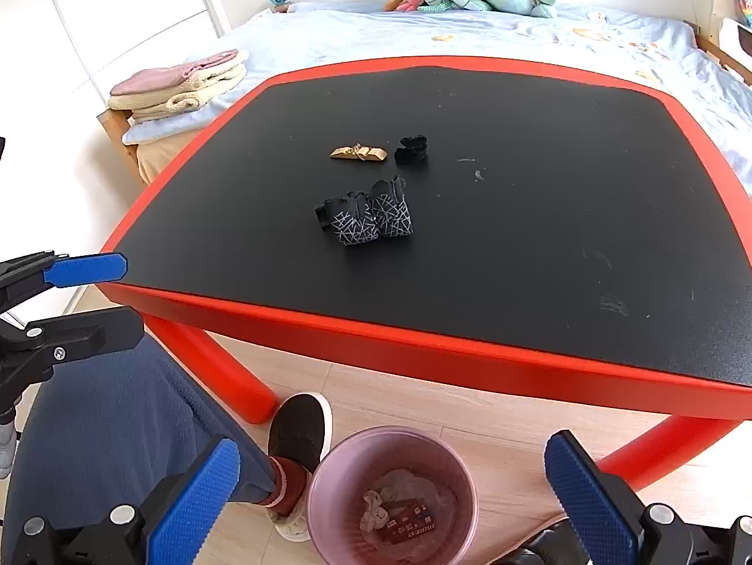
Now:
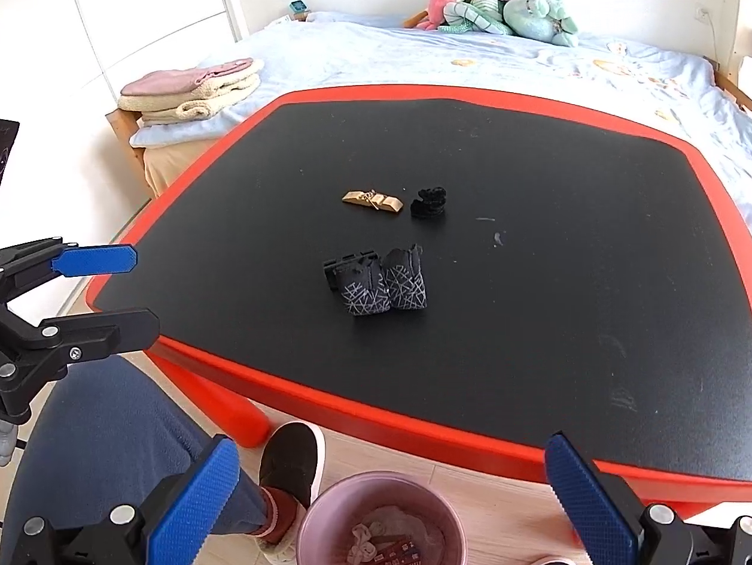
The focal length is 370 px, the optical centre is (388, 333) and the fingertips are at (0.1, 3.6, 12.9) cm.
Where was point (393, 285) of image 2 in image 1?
[379, 213]
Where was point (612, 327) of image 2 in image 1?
[595, 243]
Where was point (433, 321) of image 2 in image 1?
[420, 244]
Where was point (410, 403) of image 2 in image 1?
[402, 316]
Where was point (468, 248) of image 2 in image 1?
[451, 184]
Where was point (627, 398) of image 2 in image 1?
[617, 303]
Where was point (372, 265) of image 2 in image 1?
[358, 197]
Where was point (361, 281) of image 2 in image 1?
[348, 210]
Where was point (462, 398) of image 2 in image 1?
[452, 307]
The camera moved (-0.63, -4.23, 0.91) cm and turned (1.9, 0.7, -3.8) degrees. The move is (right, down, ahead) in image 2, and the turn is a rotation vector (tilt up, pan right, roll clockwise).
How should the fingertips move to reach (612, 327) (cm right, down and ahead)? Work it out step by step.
Match in image 1: (595, 243)
Lens distortion: too large to triangulate
Depth ≈ 22.0 cm
Right of the camera ≈ 15.4 cm
Down from the camera ≈ -0.4 cm
From the fingertips = (right, down, depth) − fingertips = (15.4, -0.4, 22.0) − (0.1, 3.6, 12.9) = (15.3, -4.0, 9.1) cm
Between the fingers? no
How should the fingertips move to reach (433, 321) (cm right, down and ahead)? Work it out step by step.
Match in image 1: (420, 244)
Lens distortion: small
Corrected for the turn = (420, 244) rotated by (-1.9, -0.7, 3.8) degrees = (421, 259)
Parallax in y = 259 − 321 = -62 px
Pixels from centre = 259 − 333 = -74 px
Depth = (focal length × move down − pixels from centre × move ahead) / parallax = (370 × (-4.23) − (-74) × 0.91) / (-62) = (-1565.1 − (-67.34)) / (-62) = -1497.76 / (-62) = 24.2 cm
Right of the camera = (x − centre x) × depth / focal length = (433 − 388) × 24.2 / 370 = 2.9 cm
Down from the camera = (y − centre y) × depth / focal length = (321 − 333) × 24.2 / 370 = -0.8 cm
From the fingertips = (right, down, depth) − fingertips = (2.9, -0.8, 24.2) − (0.1, 3.6, 12.9) = (2.8, -4.4, 11.3) cm
Between the fingers? no
